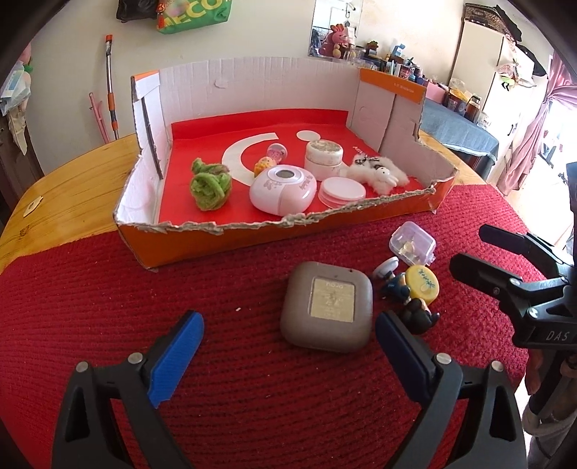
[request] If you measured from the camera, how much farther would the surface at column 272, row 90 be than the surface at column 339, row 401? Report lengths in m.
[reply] About 0.143 m.
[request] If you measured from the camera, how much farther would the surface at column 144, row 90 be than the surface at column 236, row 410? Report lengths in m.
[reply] About 0.033 m.
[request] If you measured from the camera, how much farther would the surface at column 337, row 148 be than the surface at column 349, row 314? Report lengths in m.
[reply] About 0.080 m.
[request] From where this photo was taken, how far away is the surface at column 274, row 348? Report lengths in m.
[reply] It's 0.109 m away.
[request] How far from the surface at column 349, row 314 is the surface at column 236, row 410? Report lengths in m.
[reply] Best guess: 0.076 m.
